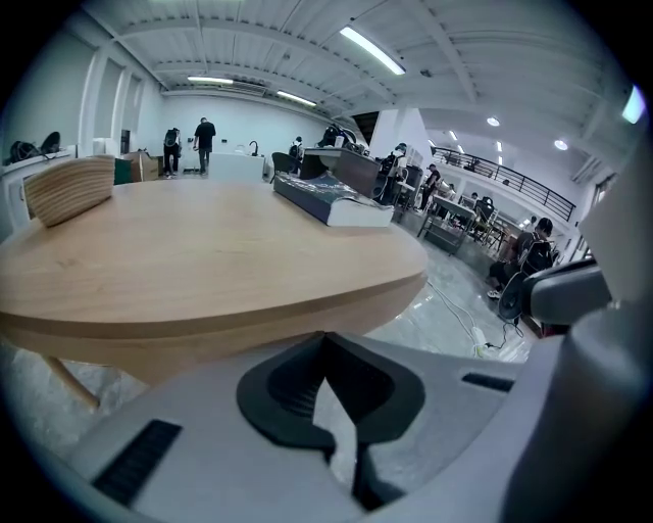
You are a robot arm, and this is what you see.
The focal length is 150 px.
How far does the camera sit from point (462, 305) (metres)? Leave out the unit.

0.972

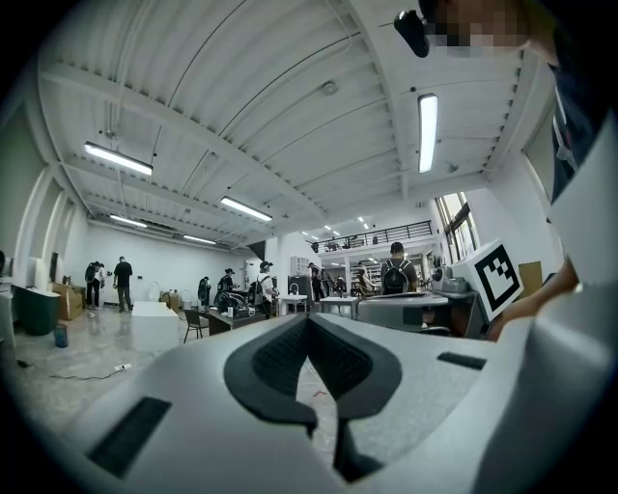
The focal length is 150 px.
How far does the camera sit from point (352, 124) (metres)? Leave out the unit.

1.426

